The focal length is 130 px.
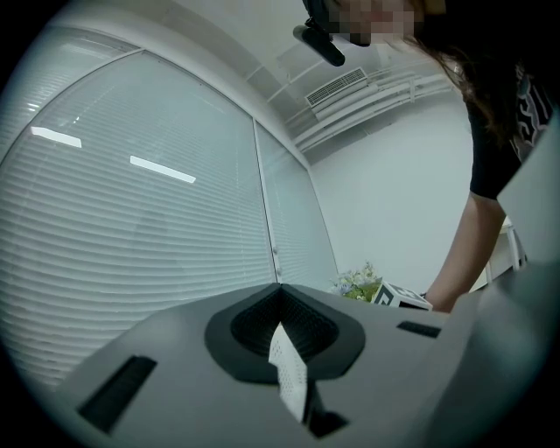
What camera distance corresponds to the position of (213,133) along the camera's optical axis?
575mm

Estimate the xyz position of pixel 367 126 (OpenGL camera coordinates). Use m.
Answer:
(1.468, 1.609, -1.692)

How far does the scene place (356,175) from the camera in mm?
1657

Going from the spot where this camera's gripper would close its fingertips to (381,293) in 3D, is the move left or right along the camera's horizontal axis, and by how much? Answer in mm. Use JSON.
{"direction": "right", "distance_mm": 157}

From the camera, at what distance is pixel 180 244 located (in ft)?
1.09

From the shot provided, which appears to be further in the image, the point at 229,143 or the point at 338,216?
the point at 338,216

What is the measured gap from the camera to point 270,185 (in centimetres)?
85.2

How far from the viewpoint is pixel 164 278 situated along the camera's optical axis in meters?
0.26

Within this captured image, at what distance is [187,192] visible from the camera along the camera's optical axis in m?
0.40

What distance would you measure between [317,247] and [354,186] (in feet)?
3.62

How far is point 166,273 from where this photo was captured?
0.895 feet

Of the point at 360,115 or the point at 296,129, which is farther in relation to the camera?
the point at 296,129

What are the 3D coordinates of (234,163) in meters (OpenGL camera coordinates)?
(-0.245, 0.309, -0.639)

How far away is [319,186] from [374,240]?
3.531 ft

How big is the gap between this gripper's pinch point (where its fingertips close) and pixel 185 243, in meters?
0.38

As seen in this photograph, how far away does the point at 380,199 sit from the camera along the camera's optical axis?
1406mm

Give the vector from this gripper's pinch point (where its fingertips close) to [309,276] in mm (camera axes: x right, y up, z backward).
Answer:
(185, -316, -734)

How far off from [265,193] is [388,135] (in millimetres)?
2213

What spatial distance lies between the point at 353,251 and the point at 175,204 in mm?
1672

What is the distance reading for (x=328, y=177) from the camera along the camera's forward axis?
190.6cm

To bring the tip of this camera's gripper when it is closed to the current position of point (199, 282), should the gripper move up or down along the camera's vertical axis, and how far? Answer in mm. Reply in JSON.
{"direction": "down", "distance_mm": 128}

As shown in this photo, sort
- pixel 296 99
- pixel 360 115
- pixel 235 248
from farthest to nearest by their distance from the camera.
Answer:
pixel 296 99, pixel 360 115, pixel 235 248

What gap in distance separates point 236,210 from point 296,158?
1.39 metres

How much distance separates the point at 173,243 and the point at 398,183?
83.33 inches

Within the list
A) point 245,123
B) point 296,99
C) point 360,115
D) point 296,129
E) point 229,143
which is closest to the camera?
point 229,143

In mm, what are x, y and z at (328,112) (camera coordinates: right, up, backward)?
(665, 1525, -1466)

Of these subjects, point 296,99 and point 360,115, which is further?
point 296,99
